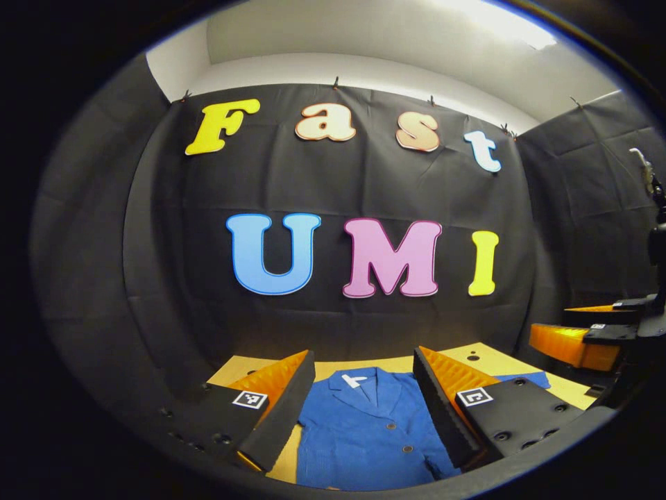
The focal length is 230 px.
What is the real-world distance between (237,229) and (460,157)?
3.047 feet

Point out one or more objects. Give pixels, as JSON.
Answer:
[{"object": "wooden table", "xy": [463, 357]}, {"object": "dark stand", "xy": [662, 243]}, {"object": "blue button-up shirt", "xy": [368, 430]}]

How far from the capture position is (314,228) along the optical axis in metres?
0.719

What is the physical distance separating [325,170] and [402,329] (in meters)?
0.708

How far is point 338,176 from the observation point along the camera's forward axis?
72.0 centimetres

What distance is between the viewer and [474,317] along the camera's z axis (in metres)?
0.754

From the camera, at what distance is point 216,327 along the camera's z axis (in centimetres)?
71.2

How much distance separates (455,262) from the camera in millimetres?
749

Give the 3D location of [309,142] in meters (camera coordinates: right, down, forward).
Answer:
(-0.096, -0.436, 0.710)

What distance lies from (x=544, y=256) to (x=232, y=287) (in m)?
1.369

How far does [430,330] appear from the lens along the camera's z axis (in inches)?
29.74

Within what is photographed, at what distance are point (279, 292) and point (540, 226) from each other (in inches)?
47.88

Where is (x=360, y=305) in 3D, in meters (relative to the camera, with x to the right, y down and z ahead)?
(0.093, 0.220, 0.741)

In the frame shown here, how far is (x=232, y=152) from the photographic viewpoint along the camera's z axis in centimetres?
69.3

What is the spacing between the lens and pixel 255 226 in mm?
706
